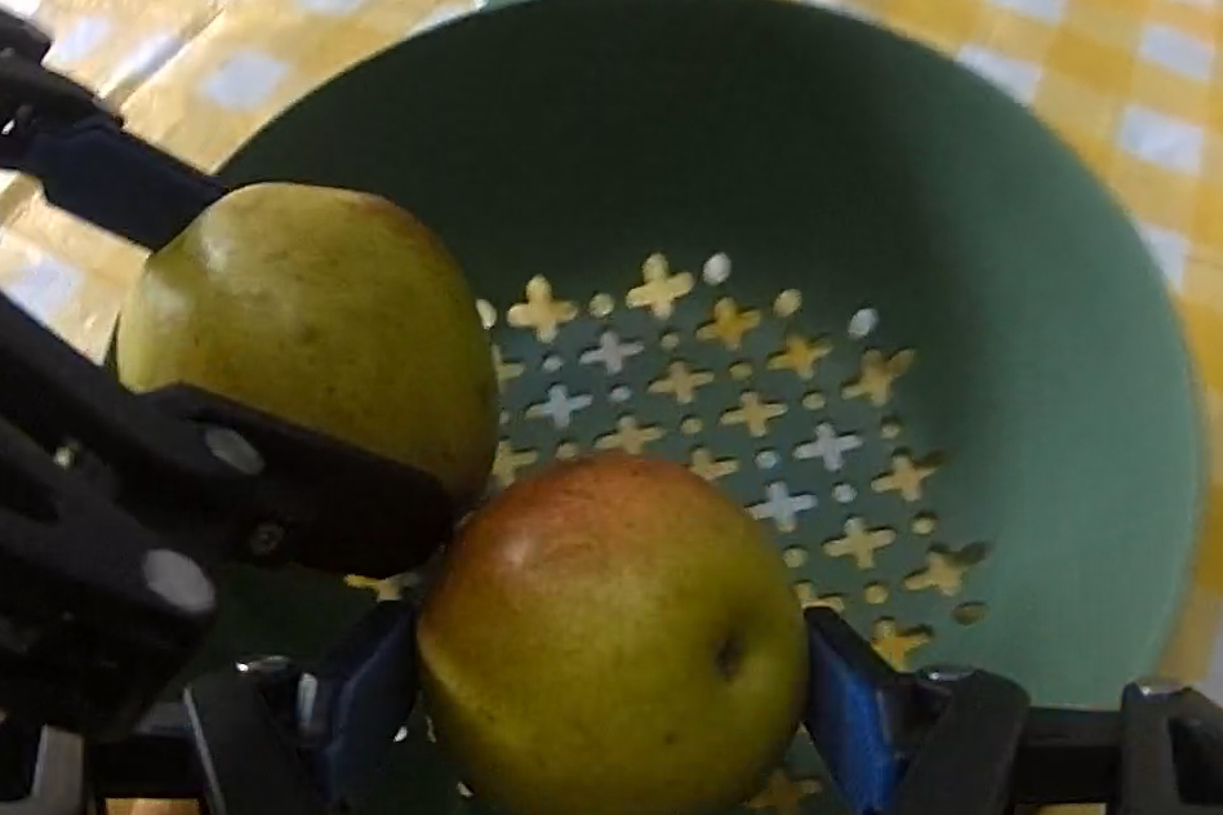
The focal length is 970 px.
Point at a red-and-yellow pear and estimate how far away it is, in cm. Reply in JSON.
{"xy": [609, 662], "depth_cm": 10.8}
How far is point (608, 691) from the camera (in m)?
0.107
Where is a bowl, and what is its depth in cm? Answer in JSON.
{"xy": [1073, 246], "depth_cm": 18.3}
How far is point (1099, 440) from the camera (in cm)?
17.3
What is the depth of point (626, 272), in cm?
24.6
